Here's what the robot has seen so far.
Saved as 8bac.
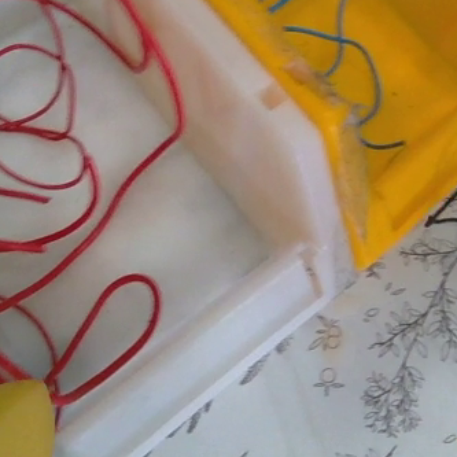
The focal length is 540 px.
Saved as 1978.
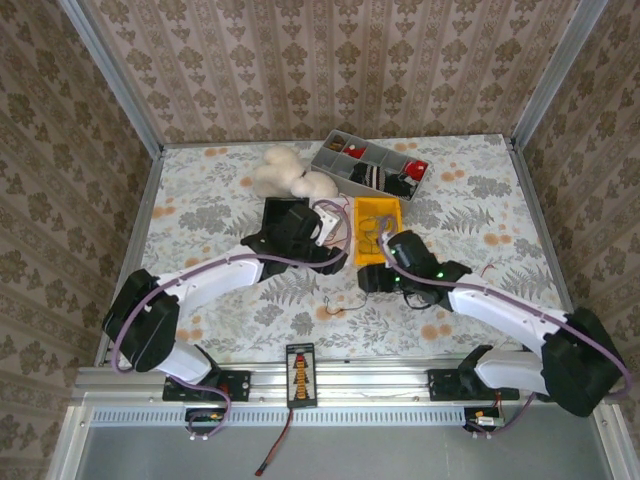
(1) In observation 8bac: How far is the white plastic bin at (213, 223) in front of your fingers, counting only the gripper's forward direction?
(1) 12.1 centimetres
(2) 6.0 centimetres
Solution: (1)
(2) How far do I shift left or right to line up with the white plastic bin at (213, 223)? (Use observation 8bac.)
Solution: 1.5 centimetres left
